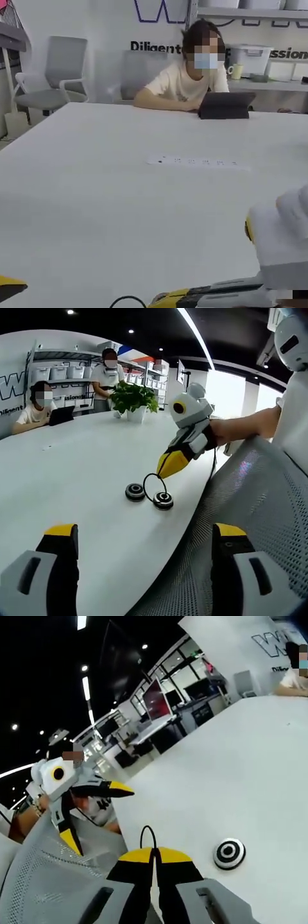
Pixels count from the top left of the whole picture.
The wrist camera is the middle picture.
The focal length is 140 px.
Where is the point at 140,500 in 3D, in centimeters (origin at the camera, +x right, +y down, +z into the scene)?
(-2.9, 8.3, 28.2)

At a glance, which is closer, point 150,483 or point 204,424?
point 204,424

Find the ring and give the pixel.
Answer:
(145, 486)

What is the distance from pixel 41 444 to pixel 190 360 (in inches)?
232.97

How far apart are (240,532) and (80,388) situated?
10.808 ft

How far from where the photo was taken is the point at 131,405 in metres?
0.873

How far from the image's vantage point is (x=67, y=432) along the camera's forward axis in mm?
650

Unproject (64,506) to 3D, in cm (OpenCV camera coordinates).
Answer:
(-18.5, 9.2, 22.6)

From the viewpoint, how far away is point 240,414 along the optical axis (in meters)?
4.390

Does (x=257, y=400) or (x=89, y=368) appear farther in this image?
(x=257, y=400)

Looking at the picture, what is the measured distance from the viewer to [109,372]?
4.584ft

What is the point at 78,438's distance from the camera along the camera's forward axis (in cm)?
56.8

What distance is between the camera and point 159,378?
427.5 centimetres

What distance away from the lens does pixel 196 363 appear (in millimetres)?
4397

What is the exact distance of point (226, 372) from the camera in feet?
13.227

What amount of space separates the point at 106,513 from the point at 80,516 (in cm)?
5.2

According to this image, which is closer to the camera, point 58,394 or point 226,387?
point 58,394

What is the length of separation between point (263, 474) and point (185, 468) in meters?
0.271
